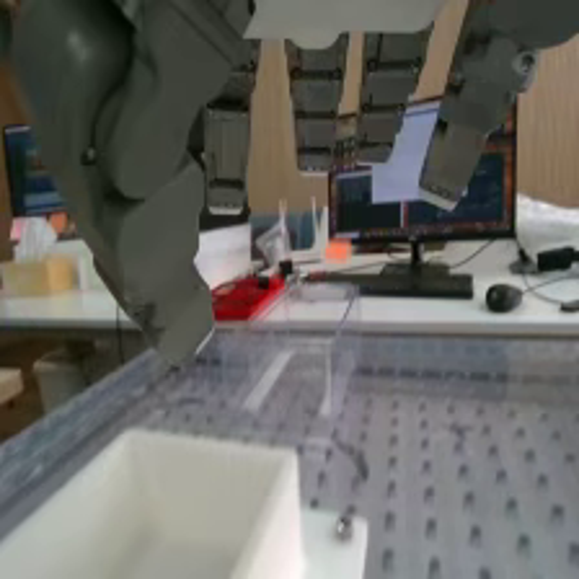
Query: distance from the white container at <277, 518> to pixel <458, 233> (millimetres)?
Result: ~955mm
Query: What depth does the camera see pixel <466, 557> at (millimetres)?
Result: ~235mm
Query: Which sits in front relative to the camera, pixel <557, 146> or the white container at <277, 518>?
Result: the white container at <277, 518>
